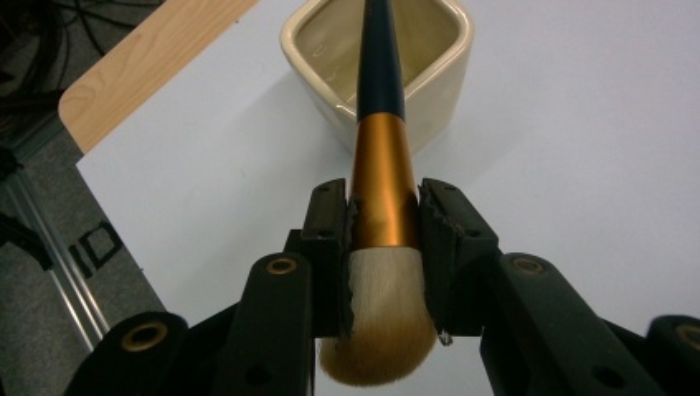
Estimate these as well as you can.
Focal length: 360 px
Let me check the distance from the gold ferrule @ column 382, row 188 to the cream square cup @ column 322, row 30. -> 15.2 centimetres
Which one's further back, the gold ferrule or the cream square cup? -> The cream square cup
3 centimetres wide hole, the gold ferrule pass or not -> Yes
What is the distance between the camera and the makeup brush? -> 8.1 centimetres
